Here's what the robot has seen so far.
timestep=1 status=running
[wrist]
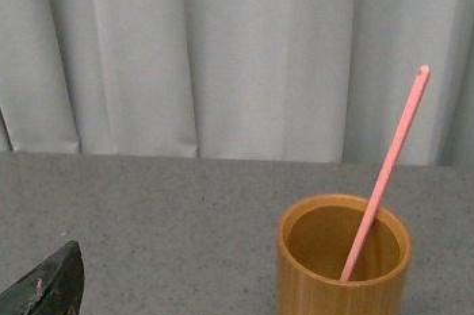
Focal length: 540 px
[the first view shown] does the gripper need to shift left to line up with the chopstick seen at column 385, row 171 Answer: no
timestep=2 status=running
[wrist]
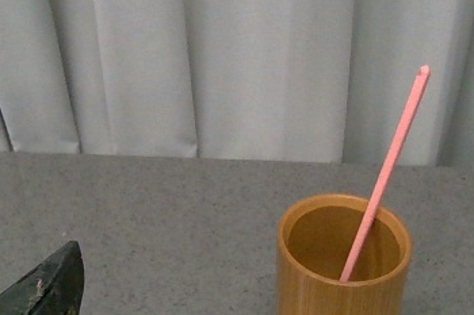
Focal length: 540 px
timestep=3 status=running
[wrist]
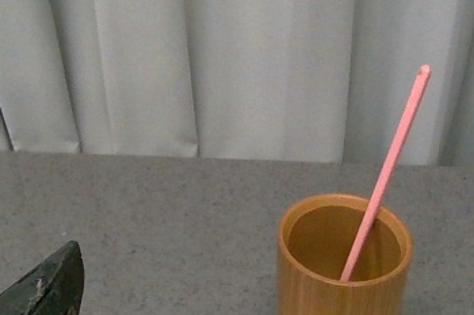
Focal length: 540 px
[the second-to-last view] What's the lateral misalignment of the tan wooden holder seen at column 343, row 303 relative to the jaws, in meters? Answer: 0.044 metres to the right
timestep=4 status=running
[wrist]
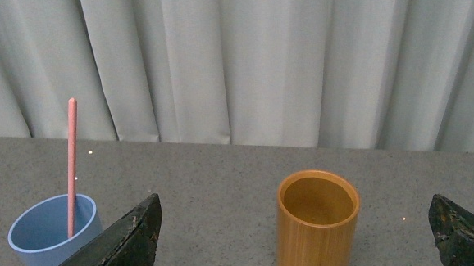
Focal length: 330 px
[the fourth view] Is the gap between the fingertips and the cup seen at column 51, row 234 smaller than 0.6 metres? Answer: yes
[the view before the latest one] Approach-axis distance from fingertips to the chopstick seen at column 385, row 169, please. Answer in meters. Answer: 0.212 metres
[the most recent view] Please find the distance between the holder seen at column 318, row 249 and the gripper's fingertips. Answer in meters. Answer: 0.237 metres
